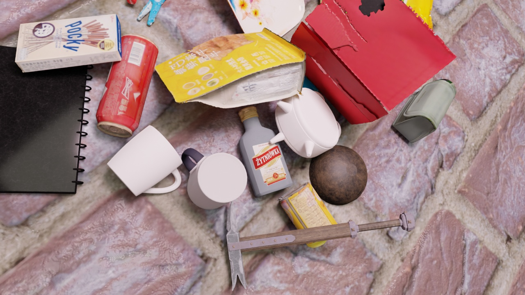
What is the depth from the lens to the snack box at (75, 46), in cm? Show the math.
Edges: (16, 49), (120, 37)
Actual size across the line of sight ~ 16.6 cm
Size in the image = sqrt((120 - 16)**2 + (49 - 37)**2) = 105 px
Focal length ~ 380 px
Depth = focal length * actual size / size in the image = 380 * 16.6 / 105 = 60.1 cm
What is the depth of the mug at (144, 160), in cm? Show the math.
Edges: (129, 140), (173, 190)
Actual size across the line of sight ~ 10.7 cm
Size in the image = sqrt((173 - 129)**2 + (190 - 140)**2) = 67 px
Depth = focal length * actual size / size in the image = 380 * 10.7 / 67 = 60.7 cm
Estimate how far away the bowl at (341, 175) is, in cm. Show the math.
Edges: (338, 144), (338, 205)
Actual size across the line of sight ~ 11.8 cm
Size in the image = 205 - 144 = 61 px
Depth = focal length * actual size / size in the image = 380 * 11.8 / 61 = 73.5 cm
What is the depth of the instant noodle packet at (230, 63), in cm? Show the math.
Edges: (162, 81), (305, 57)
Actual size across the line of sight ~ 25.1 cm
Size in the image = sqrt((305 - 162)**2 + (81 - 57)**2) = 145 px
Depth = focal length * actual size / size in the image = 380 * 25.1 / 145 = 65.8 cm
